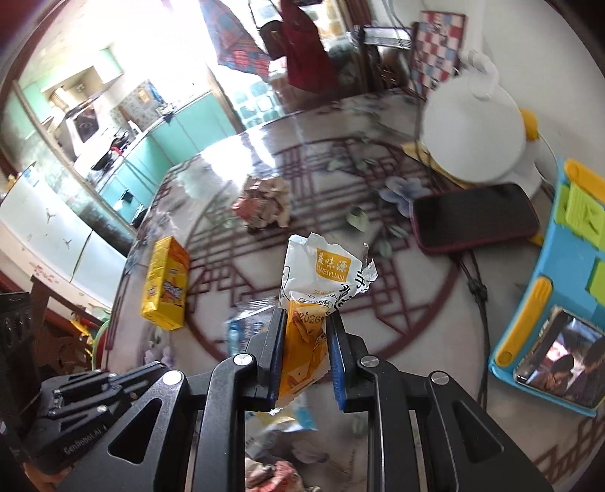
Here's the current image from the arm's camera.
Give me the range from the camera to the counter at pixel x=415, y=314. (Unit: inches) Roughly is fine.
8 inches
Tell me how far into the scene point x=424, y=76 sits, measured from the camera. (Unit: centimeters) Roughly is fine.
39 centimeters
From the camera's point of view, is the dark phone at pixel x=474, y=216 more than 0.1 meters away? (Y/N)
Y
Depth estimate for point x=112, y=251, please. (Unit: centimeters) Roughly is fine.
148 centimeters
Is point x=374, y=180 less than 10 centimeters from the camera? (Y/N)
N
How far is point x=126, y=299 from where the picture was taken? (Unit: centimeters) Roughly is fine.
38 centimeters
